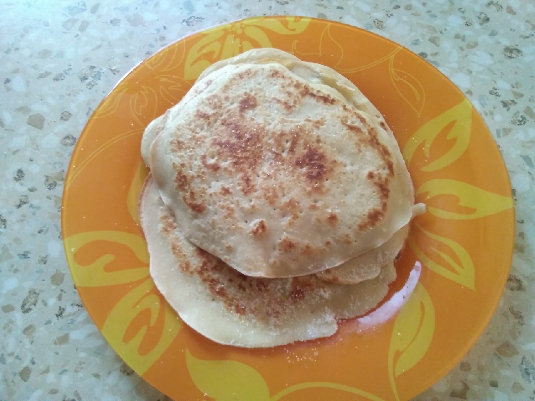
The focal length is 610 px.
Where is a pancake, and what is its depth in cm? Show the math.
Pixel: (280, 169)
Opposite edges: (149, 130), (410, 205)
Size in pixels = √((410 − 149)² + (205 − 130)²) = 272 px
True size ≈ 15.0 cm
Depth = focal length × true size / size in pixels = 610 × 15.0 / 272 = 33.6 cm
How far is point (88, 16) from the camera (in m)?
0.459
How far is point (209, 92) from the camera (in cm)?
35.7
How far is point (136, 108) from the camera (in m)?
0.372
